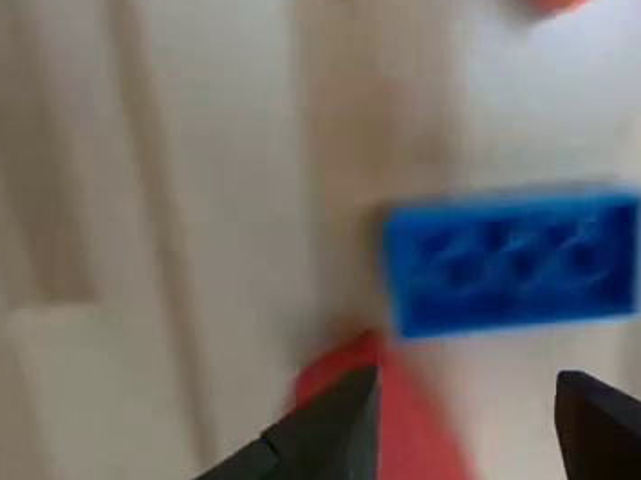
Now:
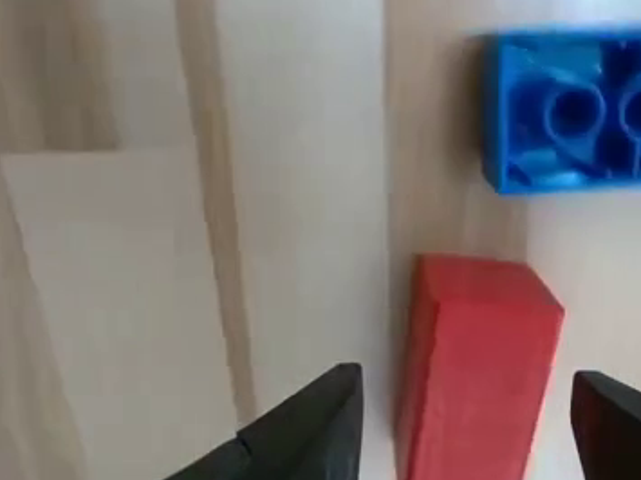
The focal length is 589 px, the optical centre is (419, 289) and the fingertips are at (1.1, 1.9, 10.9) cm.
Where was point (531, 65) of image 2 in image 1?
[422, 238]
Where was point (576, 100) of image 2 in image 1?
[462, 261]
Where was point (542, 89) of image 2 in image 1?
[432, 255]
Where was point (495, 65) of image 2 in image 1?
[393, 239]
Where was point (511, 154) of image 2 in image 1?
[412, 306]
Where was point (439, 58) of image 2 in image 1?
[358, 220]
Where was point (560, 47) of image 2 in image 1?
[445, 222]
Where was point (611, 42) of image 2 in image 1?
[484, 216]
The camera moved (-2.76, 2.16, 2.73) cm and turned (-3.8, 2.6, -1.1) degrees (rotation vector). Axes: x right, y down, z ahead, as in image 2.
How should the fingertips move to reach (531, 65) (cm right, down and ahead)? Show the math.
In image 1: (422, 238)
Lens distortion: small
With the camera's turn undone = (422, 238) rotated by (3.8, -2.6, 1.1) degrees = (397, 198)
Shift in x = 397 - 531 = -134 px
Pixels from centre = 397 - 419 = -22 px
Depth = (focal length · move right - pixels from centre · move ahead) / shift = (589 · (-2.76) - (-22) · 2.73) / (-134) = (-1625.64 - (-60.06)) / (-134) = -1565.58 / (-134) = 11.7 cm
Right of the camera = (x - centre x) · depth / focal length = (531 - 419) · 11.7 / 589 = 2.2 cm
Down from the camera = (y - centre y) · depth / focal length = (65 - 289) · 11.7 / 589 = -4.4 cm
Offset = (right, down, depth) - fingertips = (2.2, -4.4, 11.7) - (1.1, 1.9, 10.9) = (1.1, -6.3, 0.8) cm
Between the fingers? no
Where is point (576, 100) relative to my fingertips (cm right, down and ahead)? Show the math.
In image 1: (462, 261)
Lens distortion: small
With the camera's turn undone = (462, 261) rotated by (3.8, -2.6, 1.1) degrees = (436, 222)
Shift in x = 436 - 576 = -140 px
Pixels from centre = 436 - 419 = 17 px
Depth = (focal length · move right - pixels from centre · move ahead) / shift = (589 · (-2.76) - 17 · 2.73) / (-140) = (-1625.64 - 46.41) / (-140) = -1672.05 / (-140) = 11.9 cm
Right of the camera = (x - centre x) · depth / focal length = (576 - 419) · 11.9 / 589 = 3.2 cm
Down from the camera = (y - centre y) · depth / focal length = (100 - 289) · 11.9 / 589 = -3.8 cm
Offset = (right, down, depth) - fingertips = (3.2, -3.8, 11.9) - (1.1, 1.9, 10.9) = (2.1, -5.7, 1.0) cm
Between the fingers? no
